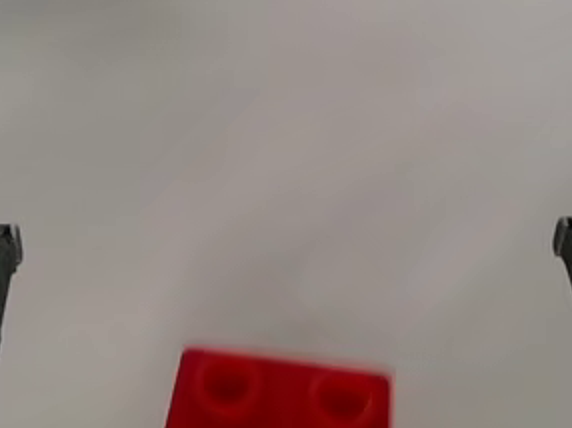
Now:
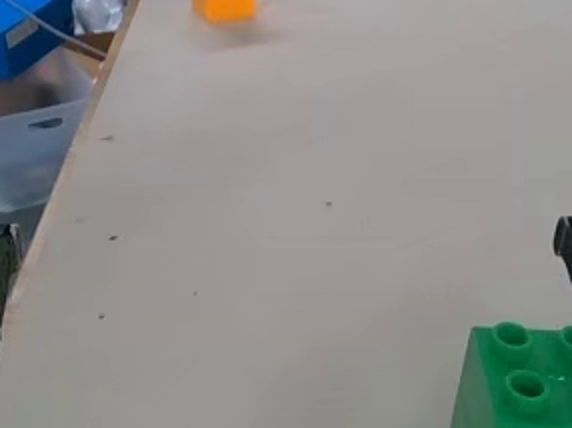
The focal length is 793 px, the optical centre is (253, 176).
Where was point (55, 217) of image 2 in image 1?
out of view
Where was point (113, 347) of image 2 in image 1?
out of view
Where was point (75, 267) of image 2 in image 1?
out of view
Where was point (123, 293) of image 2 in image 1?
out of view
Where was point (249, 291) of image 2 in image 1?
out of view
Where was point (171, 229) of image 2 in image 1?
out of view
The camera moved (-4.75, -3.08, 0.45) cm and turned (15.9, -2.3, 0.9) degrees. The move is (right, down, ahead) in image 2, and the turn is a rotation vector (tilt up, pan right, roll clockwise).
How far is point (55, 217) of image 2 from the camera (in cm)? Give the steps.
Same point in image 1: out of view, so can't triangulate
Estimated depth ≈ 29.5 cm
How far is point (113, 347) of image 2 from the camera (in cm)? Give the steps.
Same point in image 1: out of view, so can't triangulate
Estimated depth ≈ 23.7 cm
